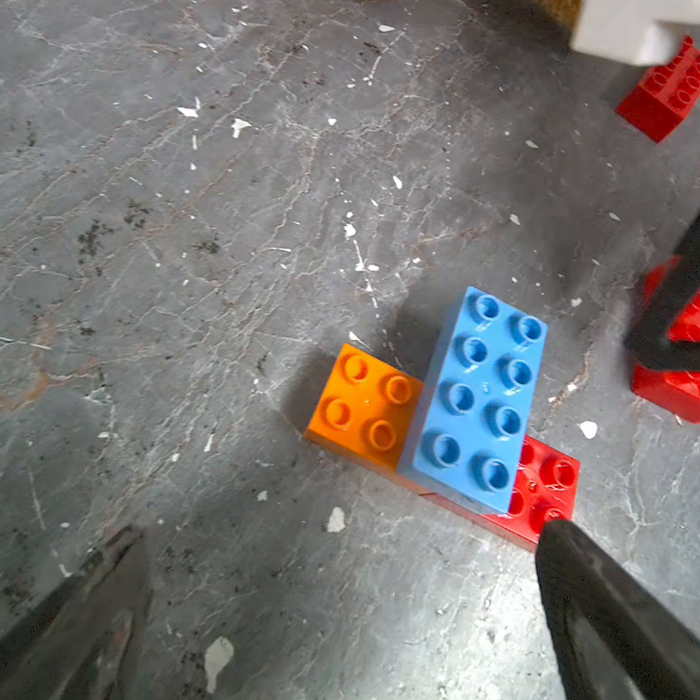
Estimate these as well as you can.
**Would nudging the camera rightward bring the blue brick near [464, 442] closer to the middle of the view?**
yes

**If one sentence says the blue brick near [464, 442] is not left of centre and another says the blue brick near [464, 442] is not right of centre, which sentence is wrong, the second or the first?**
the second

